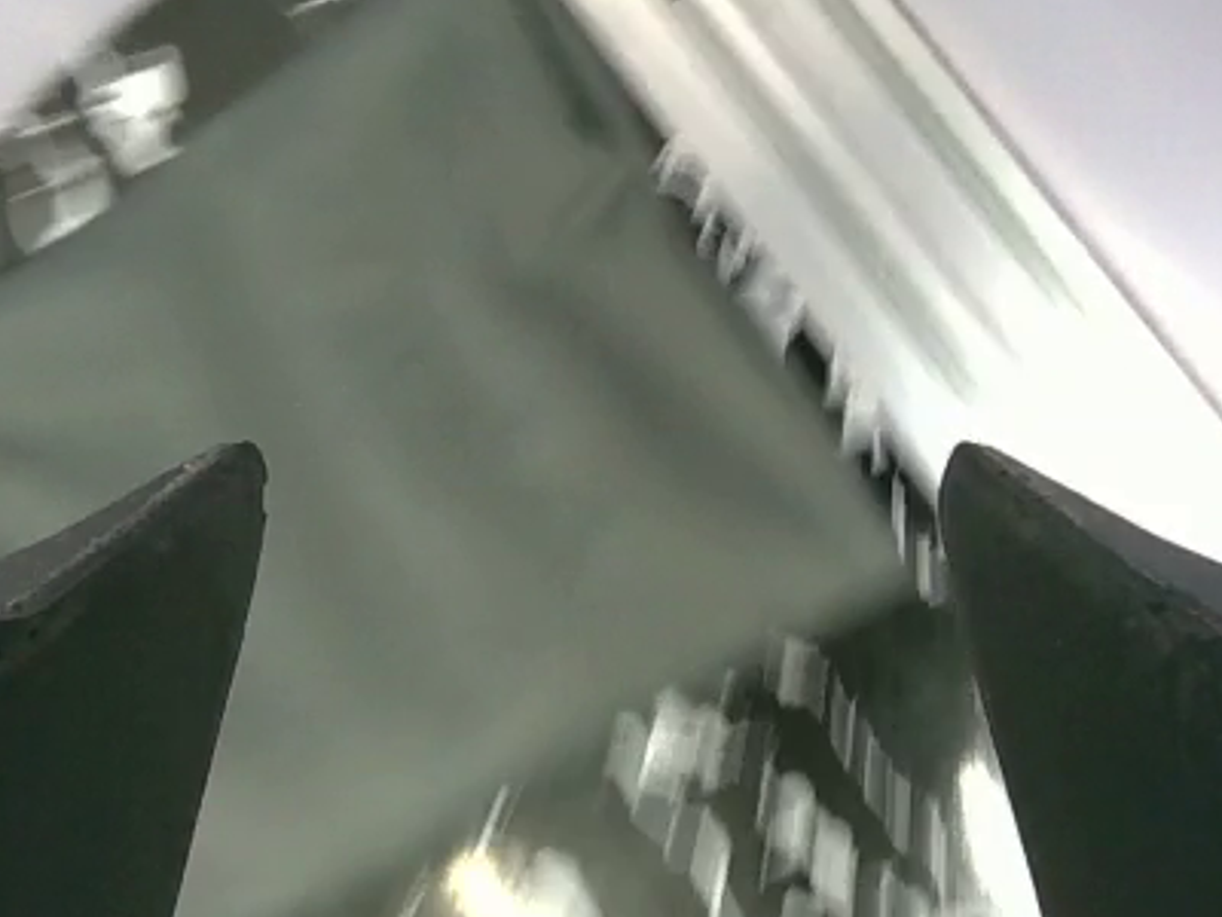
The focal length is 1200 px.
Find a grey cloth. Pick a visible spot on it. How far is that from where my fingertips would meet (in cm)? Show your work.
Where the fingertips would meet: pixel (596, 478), depth ≈ 14.9 cm
Grey cloth: pixel (410, 276), depth ≈ 32.4 cm
Ahead = object depth - fingertip depth = 32.4 - 14.9 = 17.5 cm
Right of the fingertips ≈ -5.2 cm
Down from the fingertips ≈ -3.2 cm
Total distance = √(ahead² + right² + down²) = √(17.5² + (-5.2)² + (-3.2)²) = 18.5 cm
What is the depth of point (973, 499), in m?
0.139
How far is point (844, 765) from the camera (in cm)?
30.1
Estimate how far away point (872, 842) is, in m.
0.300
